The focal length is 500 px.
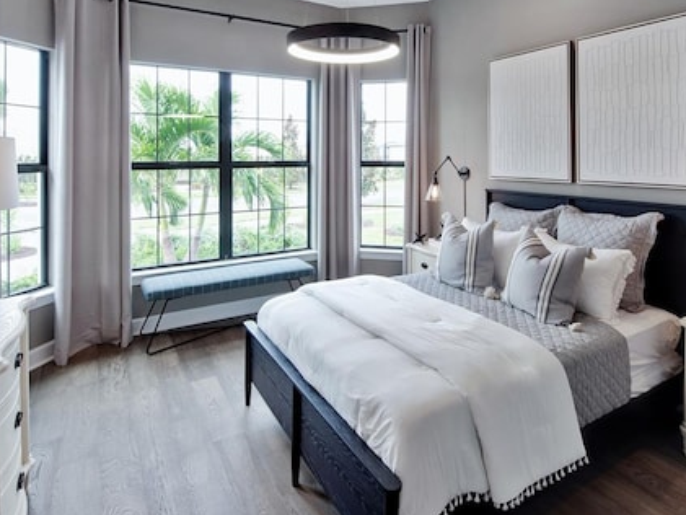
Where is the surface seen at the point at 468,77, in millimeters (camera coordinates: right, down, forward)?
(1097, -1573, 4206)

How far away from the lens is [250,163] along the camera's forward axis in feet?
15.5

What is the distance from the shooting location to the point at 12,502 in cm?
196

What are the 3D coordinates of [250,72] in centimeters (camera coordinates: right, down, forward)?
(-83, -168, 450)

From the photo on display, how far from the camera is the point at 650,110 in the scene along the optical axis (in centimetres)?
280

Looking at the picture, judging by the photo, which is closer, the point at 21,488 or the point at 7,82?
the point at 21,488

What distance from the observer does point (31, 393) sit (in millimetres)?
3337

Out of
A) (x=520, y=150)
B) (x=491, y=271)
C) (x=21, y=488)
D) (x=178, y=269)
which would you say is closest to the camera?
(x=21, y=488)

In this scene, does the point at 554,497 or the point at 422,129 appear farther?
the point at 422,129

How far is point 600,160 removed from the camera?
3.14 metres

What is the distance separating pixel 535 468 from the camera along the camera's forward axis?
1847 mm

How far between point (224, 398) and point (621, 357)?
2296 mm

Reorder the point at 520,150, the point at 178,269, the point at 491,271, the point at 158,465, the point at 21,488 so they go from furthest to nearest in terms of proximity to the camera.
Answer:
the point at 178,269, the point at 520,150, the point at 491,271, the point at 158,465, the point at 21,488

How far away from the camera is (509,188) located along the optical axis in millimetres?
3901

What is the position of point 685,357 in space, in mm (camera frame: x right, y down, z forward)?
(1707, 498, 2402)

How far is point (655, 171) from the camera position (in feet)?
9.25

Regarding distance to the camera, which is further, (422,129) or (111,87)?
(422,129)

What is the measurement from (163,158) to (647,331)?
385 centimetres

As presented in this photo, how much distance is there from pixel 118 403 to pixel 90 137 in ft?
6.49

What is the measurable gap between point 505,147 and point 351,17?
2107mm

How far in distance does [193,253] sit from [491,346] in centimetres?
329

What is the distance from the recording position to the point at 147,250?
14.6ft

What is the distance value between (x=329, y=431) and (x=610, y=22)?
2.98 metres
